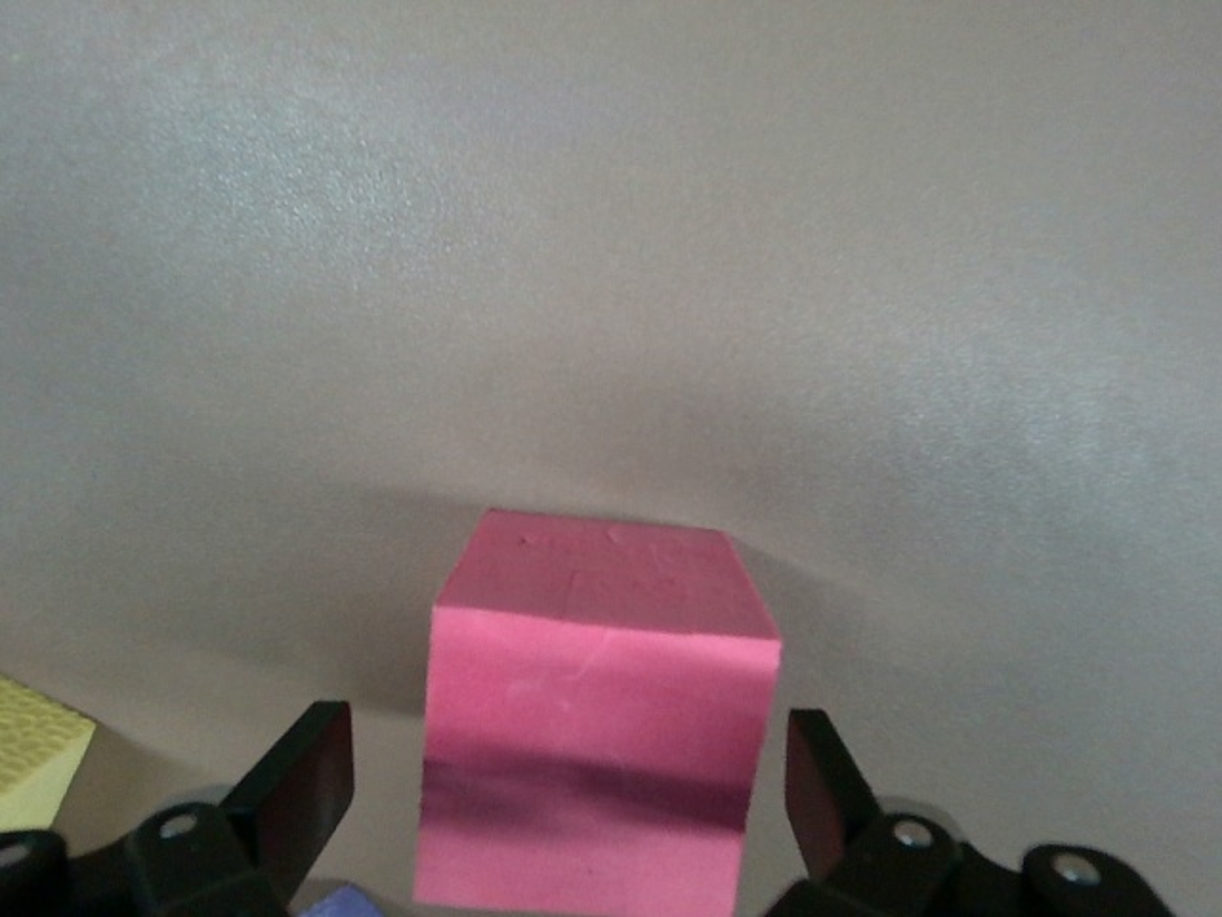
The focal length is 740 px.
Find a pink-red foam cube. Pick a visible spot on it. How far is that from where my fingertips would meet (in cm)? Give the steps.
Where the fingertips would meet: at (570, 746), depth ~ 16.4 cm
Pink-red foam cube: at (596, 738), depth ~ 13.0 cm
Forward = object depth - fingertip depth = 13.0 - 16.4 = -3.4 cm
Right of the fingertips ~ 0.7 cm
Down from the fingertips ~ -1.4 cm
Straight-line distance = sqrt(forward**2 + right**2 + down**2) = sqrt((-3.4)**2 + 0.7**2 + (-1.4)**2) = 3.7 cm
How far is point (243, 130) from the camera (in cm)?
16.4
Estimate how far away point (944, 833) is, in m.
0.105
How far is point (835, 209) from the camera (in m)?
0.169
